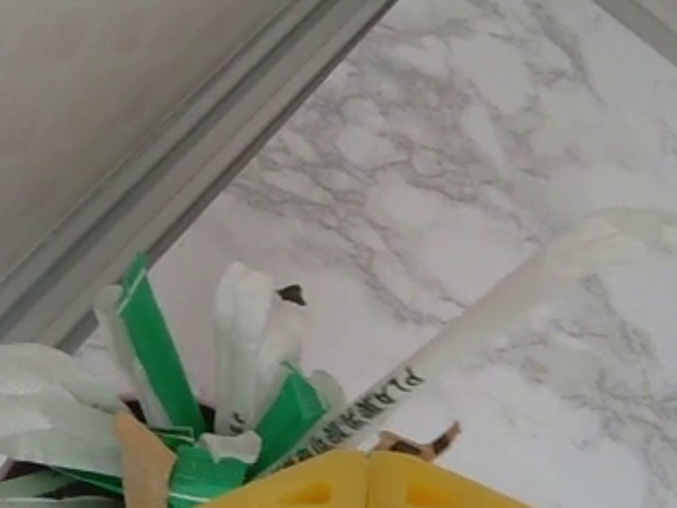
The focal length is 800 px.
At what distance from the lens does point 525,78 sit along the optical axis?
0.481m

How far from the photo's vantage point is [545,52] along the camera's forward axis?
49.0cm

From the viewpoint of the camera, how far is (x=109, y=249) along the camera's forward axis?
16.76 inches

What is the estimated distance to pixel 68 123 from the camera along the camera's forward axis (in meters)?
0.365

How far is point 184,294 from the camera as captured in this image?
40.6cm

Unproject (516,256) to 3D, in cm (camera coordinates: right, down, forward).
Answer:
(10.0, 0.1, 44.6)

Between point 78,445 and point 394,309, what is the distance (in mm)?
253

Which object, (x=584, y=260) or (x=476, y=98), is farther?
(x=476, y=98)

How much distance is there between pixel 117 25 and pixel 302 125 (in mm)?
132

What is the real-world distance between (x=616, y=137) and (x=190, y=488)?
1.261 ft

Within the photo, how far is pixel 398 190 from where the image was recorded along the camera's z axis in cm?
44.4

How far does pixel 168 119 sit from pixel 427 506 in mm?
414

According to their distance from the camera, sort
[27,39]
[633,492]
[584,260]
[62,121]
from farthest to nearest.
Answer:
[633,492] → [62,121] → [27,39] → [584,260]

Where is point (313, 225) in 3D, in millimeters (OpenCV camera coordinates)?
(-13, -15, 430)

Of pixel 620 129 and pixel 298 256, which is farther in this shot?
pixel 620 129

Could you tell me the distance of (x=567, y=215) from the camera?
1.507 ft

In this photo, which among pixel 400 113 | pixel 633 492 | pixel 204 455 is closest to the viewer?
pixel 204 455

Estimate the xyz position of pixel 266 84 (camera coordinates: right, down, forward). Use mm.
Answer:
(-42, -99, 467)

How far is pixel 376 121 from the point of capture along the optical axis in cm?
45.4

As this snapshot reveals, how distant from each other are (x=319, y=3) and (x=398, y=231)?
16.8 cm

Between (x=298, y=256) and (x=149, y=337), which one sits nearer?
(x=149, y=337)

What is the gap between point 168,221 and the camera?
424 millimetres

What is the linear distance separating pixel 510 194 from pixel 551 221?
28 mm
